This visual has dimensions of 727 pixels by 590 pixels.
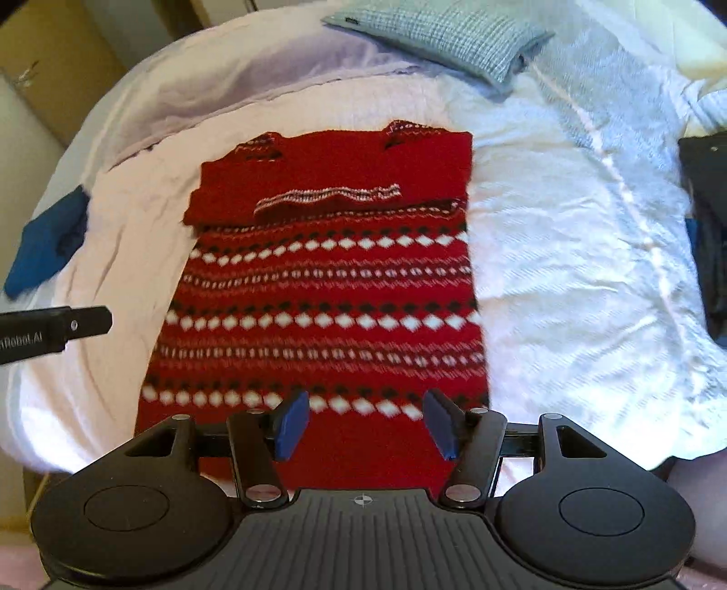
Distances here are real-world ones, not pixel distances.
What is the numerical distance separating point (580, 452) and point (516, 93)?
2.158 ft

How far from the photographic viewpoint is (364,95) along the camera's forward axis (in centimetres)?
54.5

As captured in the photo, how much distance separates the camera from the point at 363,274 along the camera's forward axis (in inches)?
14.90

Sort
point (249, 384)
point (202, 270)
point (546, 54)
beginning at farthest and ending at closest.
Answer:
1. point (546, 54)
2. point (202, 270)
3. point (249, 384)

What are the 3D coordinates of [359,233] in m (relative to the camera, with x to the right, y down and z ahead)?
(-0.008, -0.097, 0.401)

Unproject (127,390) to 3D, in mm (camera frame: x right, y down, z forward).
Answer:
(-311, 100, 356)

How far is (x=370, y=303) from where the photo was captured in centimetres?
36.8

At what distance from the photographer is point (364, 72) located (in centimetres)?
56.7

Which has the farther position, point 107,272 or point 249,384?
point 107,272

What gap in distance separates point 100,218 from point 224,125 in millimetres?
331

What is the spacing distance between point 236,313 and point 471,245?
0.289 m

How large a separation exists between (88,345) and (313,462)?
40.7 cm

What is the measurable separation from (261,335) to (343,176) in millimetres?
247

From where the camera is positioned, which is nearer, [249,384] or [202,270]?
[249,384]

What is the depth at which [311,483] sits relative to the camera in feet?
0.966

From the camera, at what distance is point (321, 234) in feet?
1.341

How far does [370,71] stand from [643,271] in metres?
0.611

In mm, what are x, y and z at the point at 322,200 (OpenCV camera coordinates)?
(-56, -145, 419)

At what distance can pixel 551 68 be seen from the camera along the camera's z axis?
1.721ft

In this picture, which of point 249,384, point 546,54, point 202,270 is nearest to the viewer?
point 249,384

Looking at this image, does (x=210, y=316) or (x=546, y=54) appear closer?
(x=210, y=316)

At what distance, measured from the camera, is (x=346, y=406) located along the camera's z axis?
1.056 feet

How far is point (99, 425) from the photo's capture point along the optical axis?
1.127 ft
